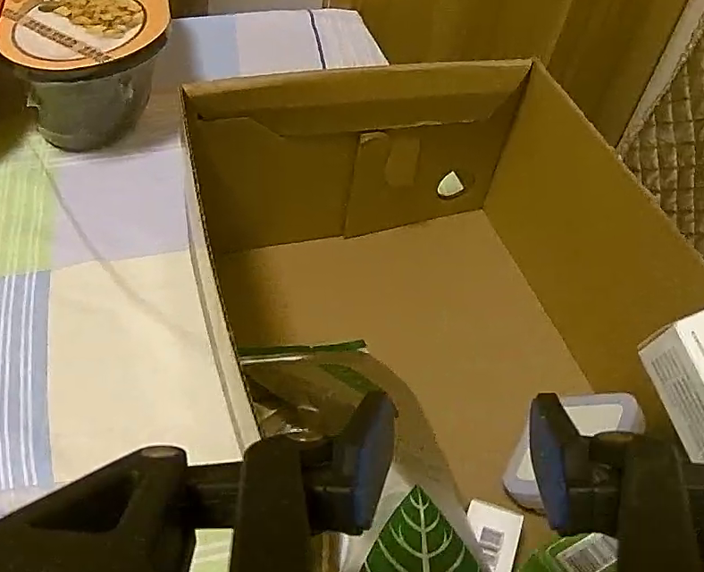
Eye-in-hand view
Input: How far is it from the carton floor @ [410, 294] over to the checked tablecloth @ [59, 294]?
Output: 21.8 cm
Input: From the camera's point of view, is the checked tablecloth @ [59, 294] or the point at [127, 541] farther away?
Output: the checked tablecloth @ [59, 294]
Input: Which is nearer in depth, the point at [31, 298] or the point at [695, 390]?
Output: the point at [695, 390]
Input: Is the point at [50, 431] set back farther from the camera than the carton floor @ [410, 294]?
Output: no
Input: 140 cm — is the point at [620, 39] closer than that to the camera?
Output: yes
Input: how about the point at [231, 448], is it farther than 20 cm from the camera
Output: yes
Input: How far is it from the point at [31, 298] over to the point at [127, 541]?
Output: 34.5 cm
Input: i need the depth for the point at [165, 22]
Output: 42.4 cm
